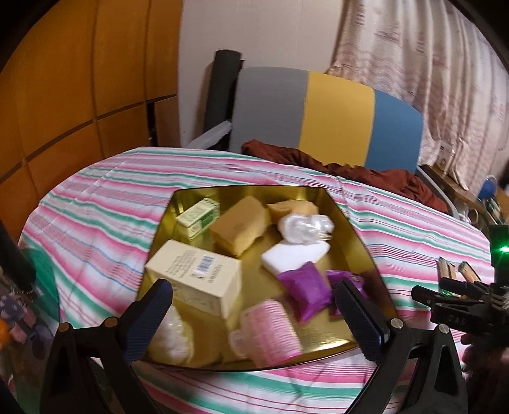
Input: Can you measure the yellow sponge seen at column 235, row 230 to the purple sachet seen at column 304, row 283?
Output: 11.4 centimetres
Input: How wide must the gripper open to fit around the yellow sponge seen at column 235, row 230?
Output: 5.8 centimetres
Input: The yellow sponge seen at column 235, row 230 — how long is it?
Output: 8.5 centimetres
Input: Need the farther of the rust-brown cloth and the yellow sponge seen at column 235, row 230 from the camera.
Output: The rust-brown cloth
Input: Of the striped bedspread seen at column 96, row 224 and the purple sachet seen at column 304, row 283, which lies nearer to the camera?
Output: The purple sachet
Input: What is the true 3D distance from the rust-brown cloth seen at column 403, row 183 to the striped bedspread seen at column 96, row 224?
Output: 96.1 centimetres
